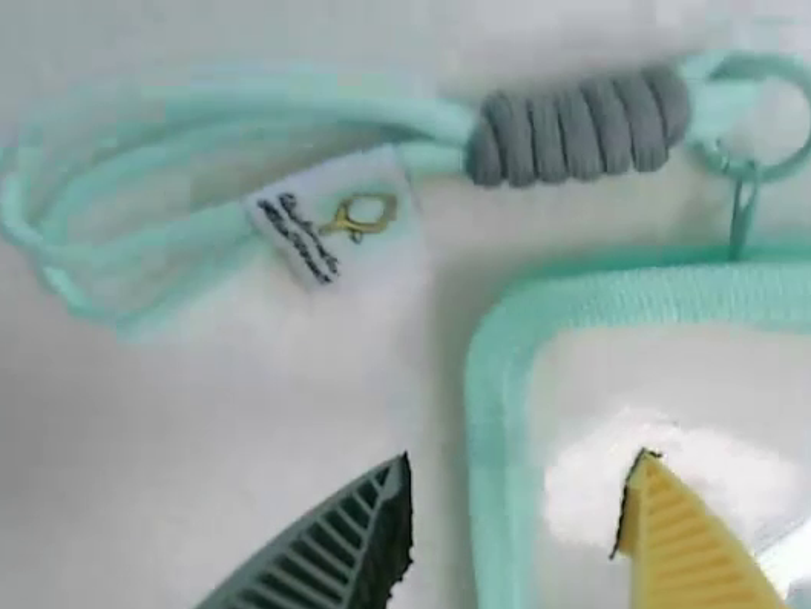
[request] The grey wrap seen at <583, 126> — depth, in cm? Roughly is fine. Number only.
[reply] 14
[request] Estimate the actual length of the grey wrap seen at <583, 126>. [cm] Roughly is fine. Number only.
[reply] 4
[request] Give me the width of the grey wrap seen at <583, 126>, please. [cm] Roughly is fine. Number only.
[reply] 2
